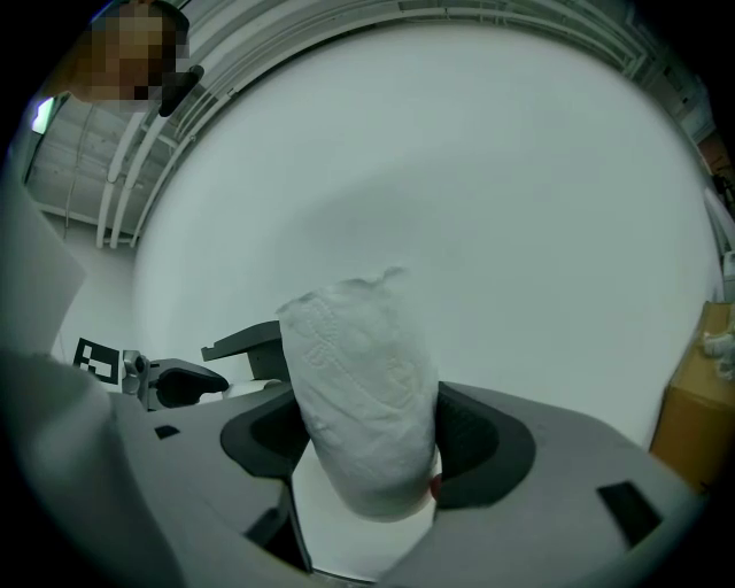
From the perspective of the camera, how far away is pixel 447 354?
0.21 m

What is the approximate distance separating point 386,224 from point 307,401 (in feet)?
0.77

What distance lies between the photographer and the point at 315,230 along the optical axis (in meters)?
0.27

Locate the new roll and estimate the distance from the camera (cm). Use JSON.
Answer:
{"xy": [361, 389], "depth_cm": 7.5}

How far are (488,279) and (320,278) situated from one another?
0.781 feet

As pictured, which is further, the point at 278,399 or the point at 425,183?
the point at 425,183

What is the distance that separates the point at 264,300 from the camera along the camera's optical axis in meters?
0.29

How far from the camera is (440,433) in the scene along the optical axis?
0.08 meters

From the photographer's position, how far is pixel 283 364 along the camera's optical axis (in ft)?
0.84

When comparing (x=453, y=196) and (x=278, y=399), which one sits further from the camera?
(x=453, y=196)

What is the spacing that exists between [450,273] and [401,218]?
0.343 feet

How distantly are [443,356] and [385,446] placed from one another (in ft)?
0.53

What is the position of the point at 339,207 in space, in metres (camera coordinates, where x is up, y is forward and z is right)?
(0.141, 0.265, -0.047)

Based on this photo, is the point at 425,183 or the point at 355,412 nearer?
the point at 355,412

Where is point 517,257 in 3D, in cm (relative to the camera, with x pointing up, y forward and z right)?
(4.9, 19.1, 20.3)

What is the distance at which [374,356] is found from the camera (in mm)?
75

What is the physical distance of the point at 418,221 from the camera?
0.23 m

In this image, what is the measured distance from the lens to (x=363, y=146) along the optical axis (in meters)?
0.27
